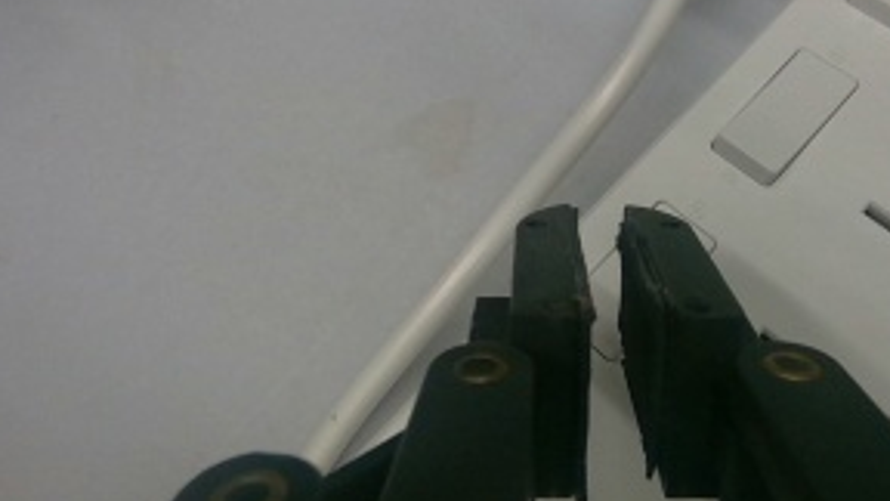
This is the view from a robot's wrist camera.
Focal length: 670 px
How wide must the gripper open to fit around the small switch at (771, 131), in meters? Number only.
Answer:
0.013
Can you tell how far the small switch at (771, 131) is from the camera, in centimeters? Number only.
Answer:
13.0
